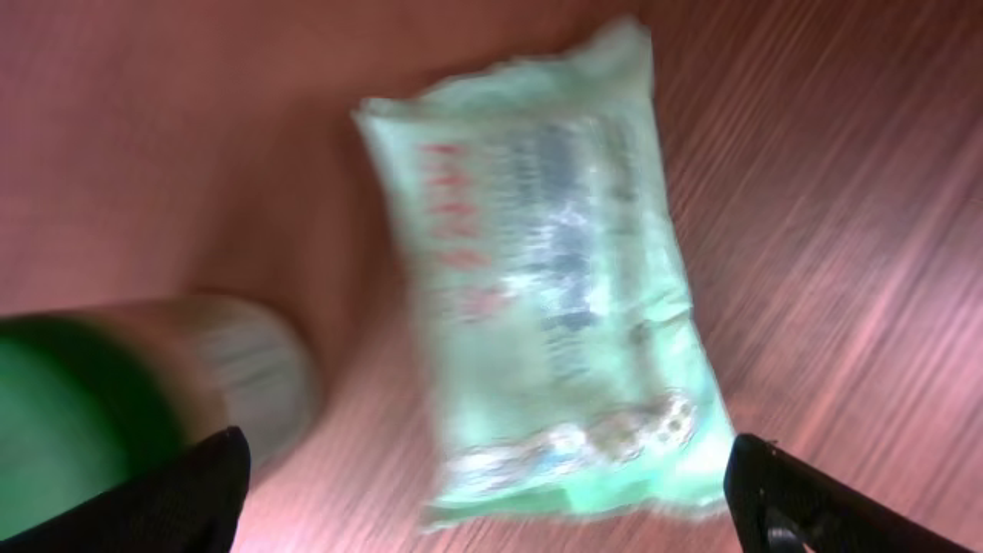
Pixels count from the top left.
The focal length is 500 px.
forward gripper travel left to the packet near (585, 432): 4.6 cm.
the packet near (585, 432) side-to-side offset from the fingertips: 3.0 cm right.
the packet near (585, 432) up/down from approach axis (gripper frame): 3.5 cm down.
